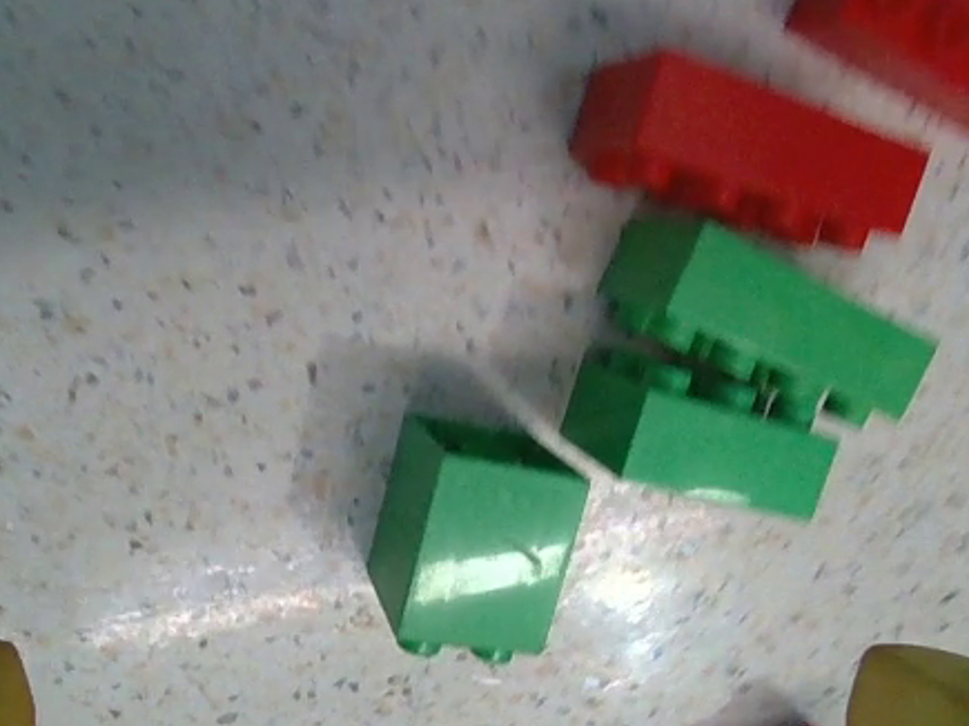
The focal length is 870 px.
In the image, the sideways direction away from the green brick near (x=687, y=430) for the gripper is left.
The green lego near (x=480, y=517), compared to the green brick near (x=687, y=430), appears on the left side in the image.
